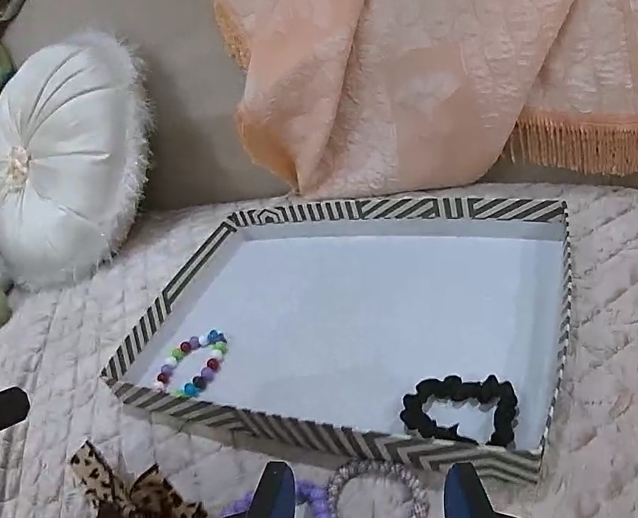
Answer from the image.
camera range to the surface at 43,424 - 39.2 cm.
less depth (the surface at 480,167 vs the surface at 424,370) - The surface at 424,370.
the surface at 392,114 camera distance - 47.6 cm.
